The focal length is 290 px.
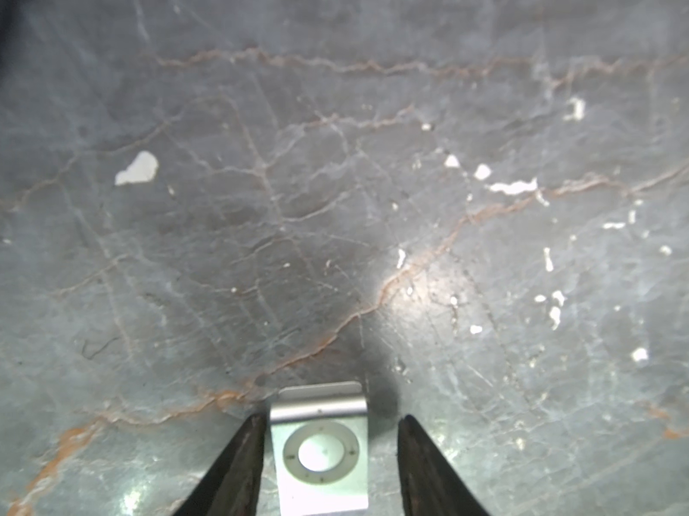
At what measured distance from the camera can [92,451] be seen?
9.0 centimetres

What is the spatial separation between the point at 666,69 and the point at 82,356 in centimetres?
17.5

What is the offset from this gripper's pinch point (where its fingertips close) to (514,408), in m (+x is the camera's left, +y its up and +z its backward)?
(-0.064, 0.001, -0.011)

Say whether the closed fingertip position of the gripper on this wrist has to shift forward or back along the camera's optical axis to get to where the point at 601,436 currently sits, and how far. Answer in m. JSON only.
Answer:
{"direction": "forward", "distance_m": 0.020}

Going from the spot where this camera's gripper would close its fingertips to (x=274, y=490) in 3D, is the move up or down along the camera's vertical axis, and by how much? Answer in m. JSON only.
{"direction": "down", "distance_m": 0.027}

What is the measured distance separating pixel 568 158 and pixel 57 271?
0.461ft

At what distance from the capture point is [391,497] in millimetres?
111

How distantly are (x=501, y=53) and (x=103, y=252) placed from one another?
11.1 cm

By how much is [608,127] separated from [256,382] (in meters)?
0.121

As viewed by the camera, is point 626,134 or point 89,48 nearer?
point 89,48

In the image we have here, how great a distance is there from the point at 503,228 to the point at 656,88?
49 millimetres

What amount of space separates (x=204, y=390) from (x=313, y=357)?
0.035 meters

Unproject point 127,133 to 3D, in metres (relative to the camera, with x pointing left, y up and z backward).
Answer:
(0.052, 0.028, -0.067)

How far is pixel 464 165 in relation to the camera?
7.9 cm

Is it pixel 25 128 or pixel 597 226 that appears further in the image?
pixel 597 226

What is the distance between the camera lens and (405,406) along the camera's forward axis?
0.099 metres

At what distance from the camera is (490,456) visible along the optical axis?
11.1 cm

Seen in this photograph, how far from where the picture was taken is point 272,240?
0.078 m

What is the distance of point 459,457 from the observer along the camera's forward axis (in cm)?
10.9

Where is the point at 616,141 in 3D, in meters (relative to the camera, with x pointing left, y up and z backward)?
(-0.074, 0.030, -0.082)

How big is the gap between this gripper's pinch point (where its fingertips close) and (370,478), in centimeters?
3.1

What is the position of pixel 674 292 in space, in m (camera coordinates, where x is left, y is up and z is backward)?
(-0.108, -0.011, -0.099)

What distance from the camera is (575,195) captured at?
85 millimetres

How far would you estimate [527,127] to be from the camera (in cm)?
7.8

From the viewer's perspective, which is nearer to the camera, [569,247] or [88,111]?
[88,111]
